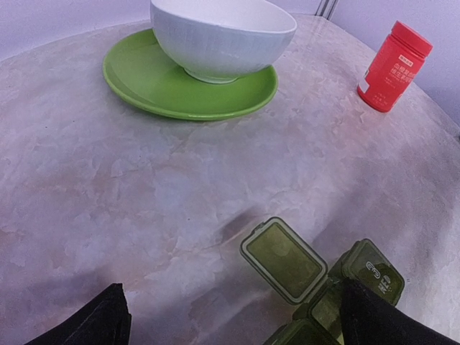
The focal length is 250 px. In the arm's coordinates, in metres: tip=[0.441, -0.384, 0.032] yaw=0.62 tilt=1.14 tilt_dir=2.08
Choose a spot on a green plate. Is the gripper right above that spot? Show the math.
Green plate: at (139, 72)
Spot straight below the gripper: (223, 306)
Offset right in the picture: about -0.075 m
Offset up in the picture: about 0.167 m
Picture right, in the arm's axes = (cos(yaw), sin(yaw)) = (cos(0.62), sin(0.62)) = (0.814, 0.581)
Picture up, in the arm's axes = (-sin(yaw), cos(yaw)) = (-0.581, 0.814)
Move = offset right * picture right + offset up * picture up = -0.075 * (0.814, 0.581) + 0.167 * (-0.581, 0.814) = (-0.158, 0.092) m
New position = tip + move = (0.441, -0.384) + (-0.158, 0.092) = (0.283, -0.292) m
Distance to move = sqrt((-0.158)^2 + 0.092^2) = 0.183 m
Lined up (within 0.02 m)? 0.183 >= 0.02, so no
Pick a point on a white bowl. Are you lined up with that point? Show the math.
White bowl: at (223, 39)
Spot straight below the gripper: (223, 306)
Offset right in the picture: about -0.014 m
Offset up in the picture: about 0.137 m
Picture right, in the arm's axes = (cos(yaw), sin(yaw)) = (cos(0.62), sin(0.62)) = (0.814, 0.581)
Picture up, in the arm's axes = (-sin(yaw), cos(yaw)) = (-0.581, 0.814)
Move = offset right * picture right + offset up * picture up = -0.014 * (0.814, 0.581) + 0.137 * (-0.581, 0.814) = (-0.091, 0.103) m
New position = tip + move = (0.441, -0.384) + (-0.091, 0.103) = (0.350, -0.281) m
Distance to move = sqrt((-0.091)^2 + 0.103^2) = 0.137 m
Lined up (within 0.02 m)? 0.137 >= 0.02, so no
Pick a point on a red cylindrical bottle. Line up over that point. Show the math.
Red cylindrical bottle: at (399, 57)
Spot straight below the gripper: (223, 306)
Offset right in the picture: about 0.175 m
Offset up in the picture: about 0.208 m
Picture right, in the arm's axes = (cos(yaw), sin(yaw)) = (cos(0.62), sin(0.62)) = (0.814, 0.581)
Picture up, in the arm's axes = (-sin(yaw), cos(yaw)) = (-0.581, 0.814)
Move = offset right * picture right + offset up * picture up = 0.175 * (0.814, 0.581) + 0.208 * (-0.581, 0.814) = (0.022, 0.271) m
New position = tip + move = (0.441, -0.384) + (0.022, 0.271) = (0.463, -0.113) m
Distance to move = sqrt(0.022^2 + 0.271^2) = 0.272 m
Lined up already (within 0.02 m)? 0.272 >= 0.02, so no
